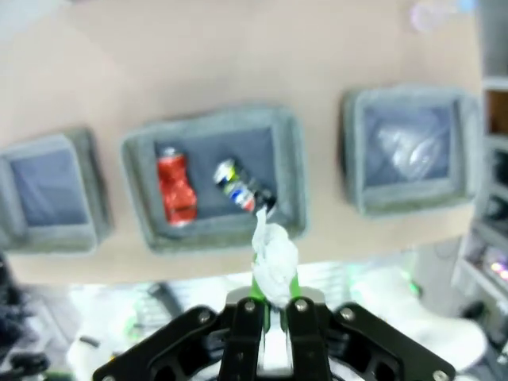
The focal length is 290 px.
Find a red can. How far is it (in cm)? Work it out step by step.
Pixel: (178, 196)
Opposite edges: (168, 148), (184, 224)
Size in pixels = sqrt((184 - 168)^2 + (224 - 148)^2) = 78 px
Physical size ≈ 13.6 cm
Distance = focal length * physical size / size in pixels = 290 * 13.6 / 78 = 50.6 cm
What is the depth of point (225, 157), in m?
0.503
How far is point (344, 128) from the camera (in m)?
0.472
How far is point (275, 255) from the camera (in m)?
0.126
